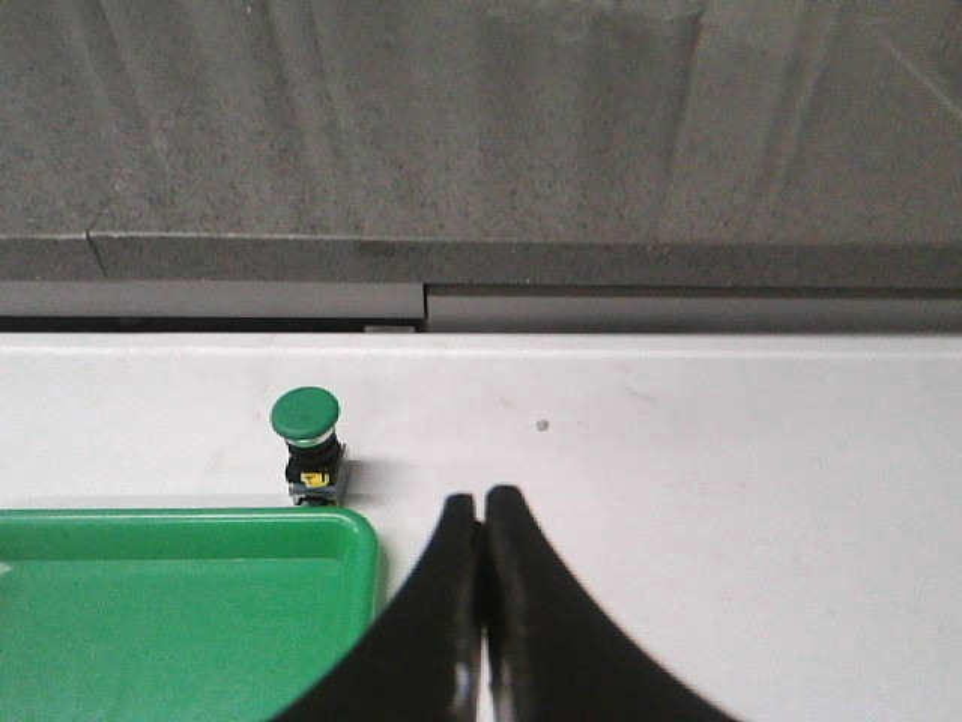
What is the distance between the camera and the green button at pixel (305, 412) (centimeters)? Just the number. 42.1
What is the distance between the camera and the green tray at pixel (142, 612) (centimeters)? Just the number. 41.5
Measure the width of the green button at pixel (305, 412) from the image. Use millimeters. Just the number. 38
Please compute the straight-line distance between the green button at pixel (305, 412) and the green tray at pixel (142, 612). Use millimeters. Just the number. 142
